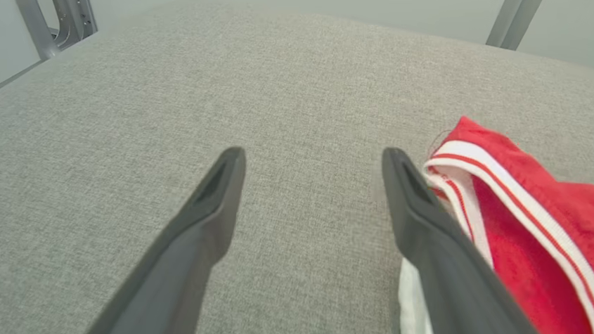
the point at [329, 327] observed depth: 16 cm
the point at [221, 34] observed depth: 35 cm
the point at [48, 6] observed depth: 80 cm
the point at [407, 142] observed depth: 24 cm
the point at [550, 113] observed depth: 28 cm
